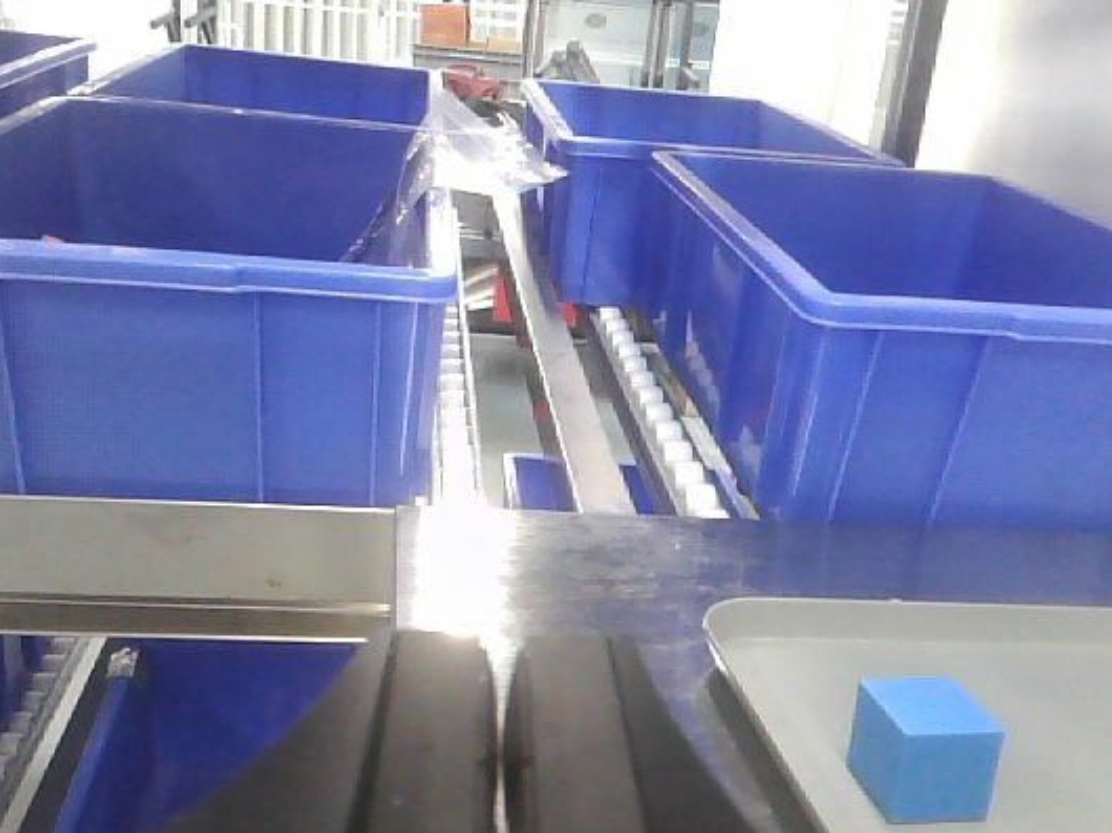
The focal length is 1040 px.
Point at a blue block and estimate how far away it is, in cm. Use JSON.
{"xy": [924, 745], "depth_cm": 34.7}
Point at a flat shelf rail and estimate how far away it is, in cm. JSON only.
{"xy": [114, 565], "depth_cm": 62.5}
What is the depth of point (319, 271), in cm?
56.4
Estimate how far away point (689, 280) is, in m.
0.865
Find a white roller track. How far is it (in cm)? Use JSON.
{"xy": [668, 433], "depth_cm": 79.7}
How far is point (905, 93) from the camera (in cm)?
120.8
